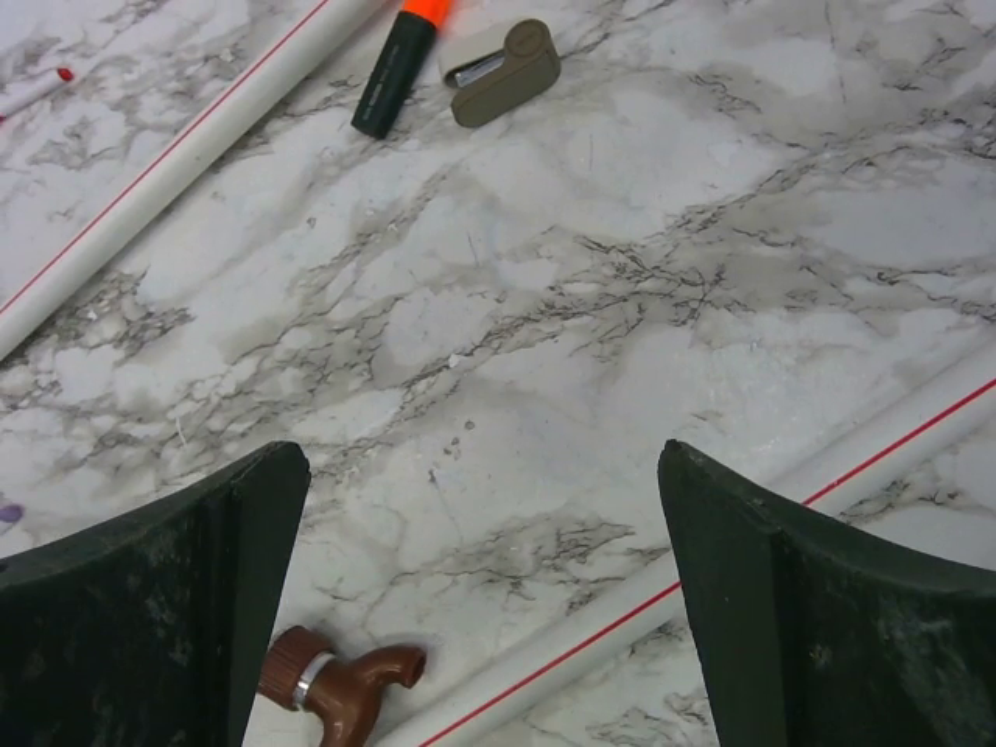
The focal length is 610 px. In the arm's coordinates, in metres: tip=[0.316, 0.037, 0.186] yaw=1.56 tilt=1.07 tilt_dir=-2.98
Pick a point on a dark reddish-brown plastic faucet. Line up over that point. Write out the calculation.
Dark reddish-brown plastic faucet: at (305, 677)
Going straight down, the gripper lands at: (596, 470)
Gap right in the image ≈ -0.148 m
Gap up in the image ≈ -0.104 m
Image right, in the arm's axes = (cos(yaw), sin(yaw)) = (cos(1.56), sin(1.56)) = (0.011, 1.000)
Image up, in the arm's axes = (-sin(yaw), cos(yaw)) = (-1.000, 0.011)
Move = gap right × image right + gap up × image up = -0.148 × (0.011, 1.000) + (-0.104) × (-1.000, 0.011) = (0.102, -0.149) m
Target = tip + move = (0.316, 0.037) + (0.102, -0.149) = (0.418, -0.112) m
Length of the move = √(0.102² + (-0.149)²) = 0.181 m
Already lined up (within 0.02 m)? 0.181 ≥ 0.02, so no
